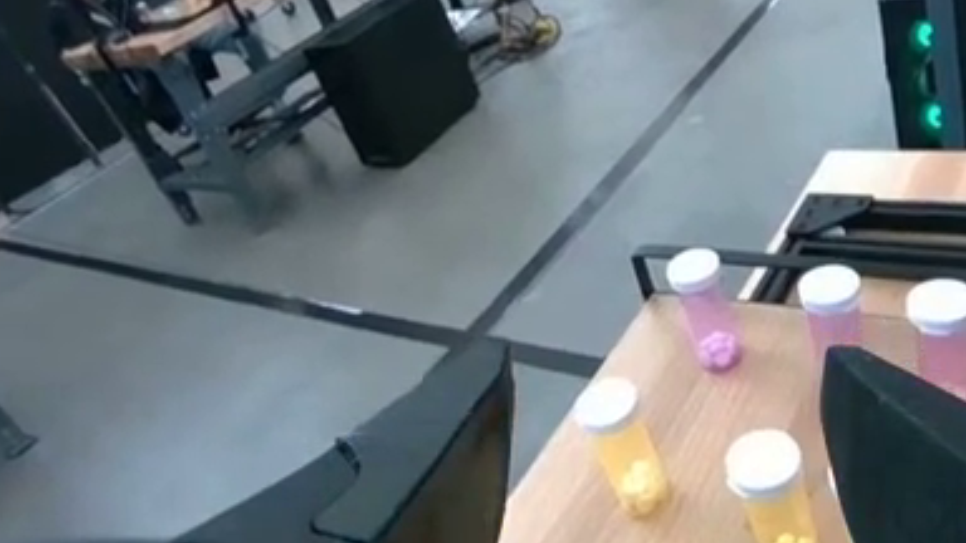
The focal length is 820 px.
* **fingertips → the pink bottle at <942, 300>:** 24.9 cm
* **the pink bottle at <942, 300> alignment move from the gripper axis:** right 12.3 cm; down 7.8 cm
